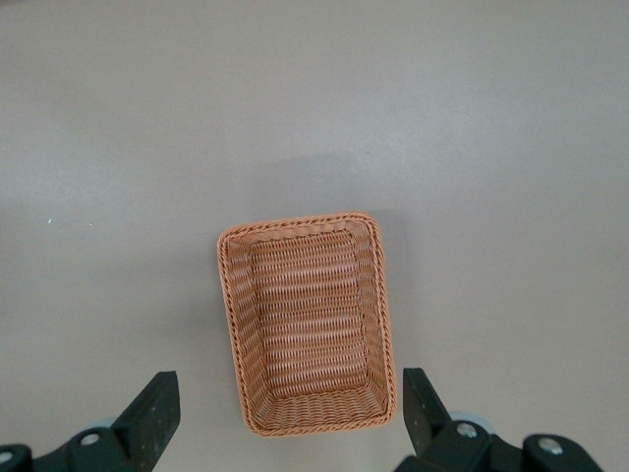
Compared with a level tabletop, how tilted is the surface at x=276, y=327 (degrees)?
1

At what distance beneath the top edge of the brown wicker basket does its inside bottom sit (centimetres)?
6.7

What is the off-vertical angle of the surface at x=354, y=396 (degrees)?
17

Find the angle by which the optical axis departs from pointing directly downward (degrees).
7

